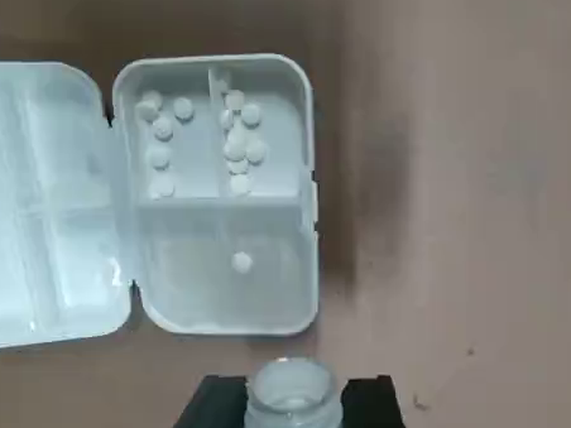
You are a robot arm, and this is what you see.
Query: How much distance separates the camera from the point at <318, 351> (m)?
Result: 0.230 meters.
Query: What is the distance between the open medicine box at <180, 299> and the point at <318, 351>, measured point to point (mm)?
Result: 71 millimeters.
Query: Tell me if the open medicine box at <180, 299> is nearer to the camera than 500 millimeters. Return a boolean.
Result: True
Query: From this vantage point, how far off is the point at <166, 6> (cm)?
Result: 19.6 centimeters.
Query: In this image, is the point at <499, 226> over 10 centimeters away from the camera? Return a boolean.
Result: True
